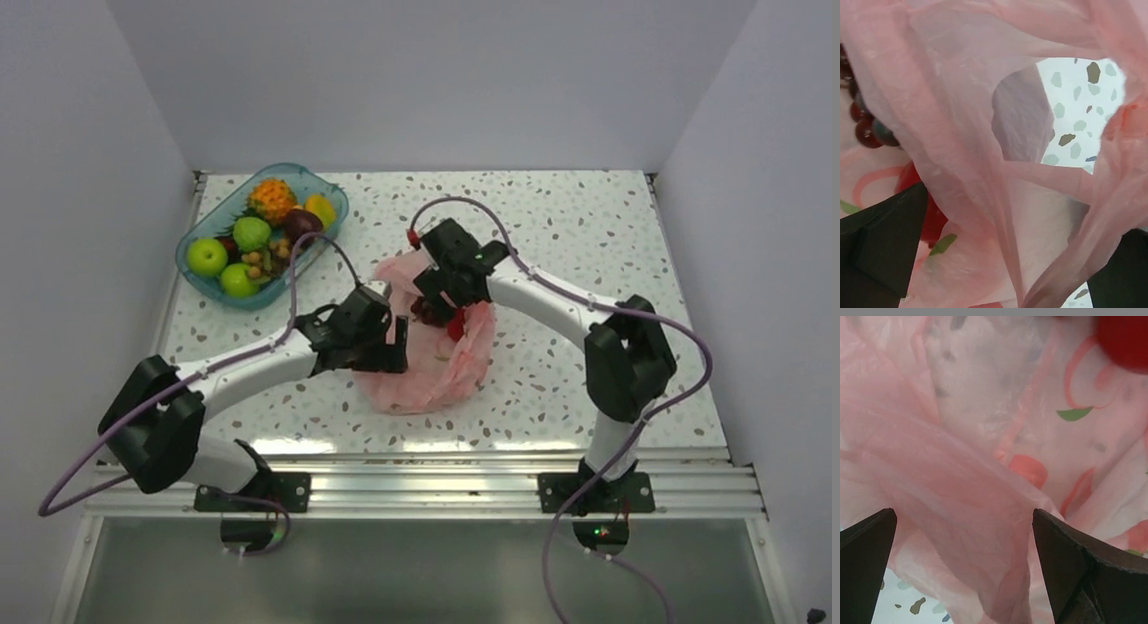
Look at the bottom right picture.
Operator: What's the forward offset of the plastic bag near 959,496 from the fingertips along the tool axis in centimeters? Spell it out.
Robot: three centimetres
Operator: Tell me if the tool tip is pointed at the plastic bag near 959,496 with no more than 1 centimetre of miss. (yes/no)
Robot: no
